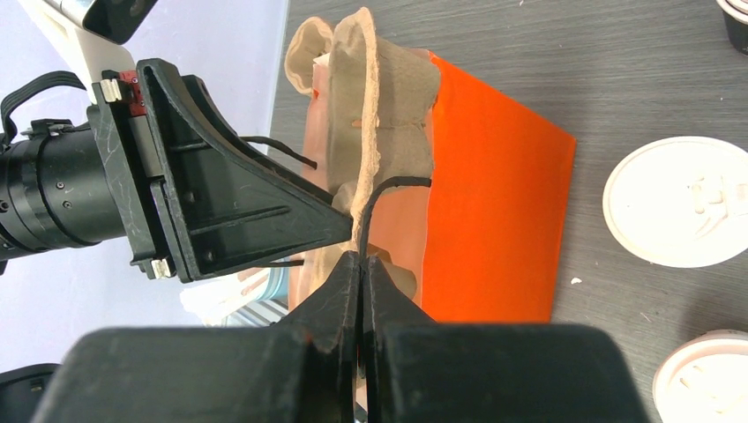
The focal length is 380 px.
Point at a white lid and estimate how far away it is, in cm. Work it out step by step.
Pixel: (676, 187)
Edge pixels: (675, 137), (675, 266)
Apparent span = 266 - 137 = 129 px
Physical span ≈ 8.7 cm
Distance = focal length · physical span / apparent span = 380 · 8.7 / 129 = 25.6 cm
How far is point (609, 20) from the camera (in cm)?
38.3
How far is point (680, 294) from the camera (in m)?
0.340
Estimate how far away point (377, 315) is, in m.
0.085
